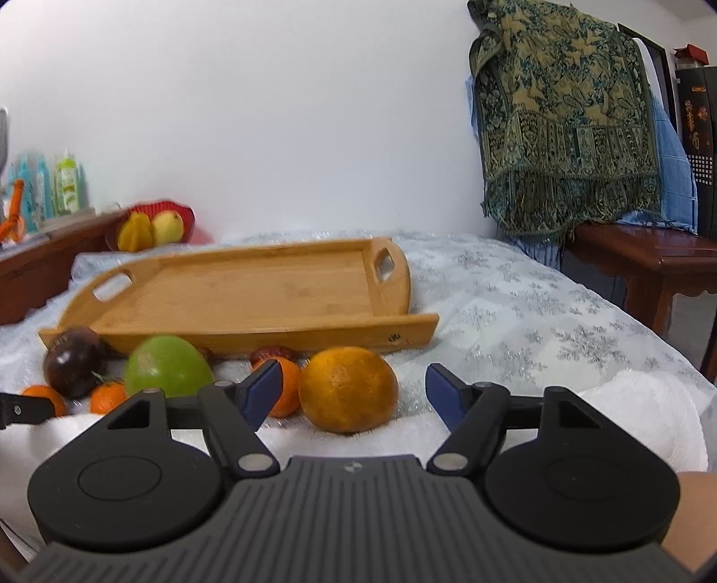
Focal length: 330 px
[request] From where the camera sits, is the bamboo tray at x=300, y=296 farther or closer than the large orange at x=349, y=387?
1) farther 2) closer
[reply] 1
[request] With the large orange at x=349, y=387 as the goal, is the required motion of the green fruit at x=168, y=363 to the left or to the right in the image?
1) left 2) right
[reply] 2
[request] In the image, going from the large orange at x=349, y=387 to the bamboo tray at x=300, y=296, is the direction up or down?
1) up 2) down
[reply] 1
[request] The green fruit at x=168, y=363 doesn't move. Which way, right or left, does the bamboo tray at x=300, y=296 need to travel in the image to reach it?
1) right 2) left
[reply] 2
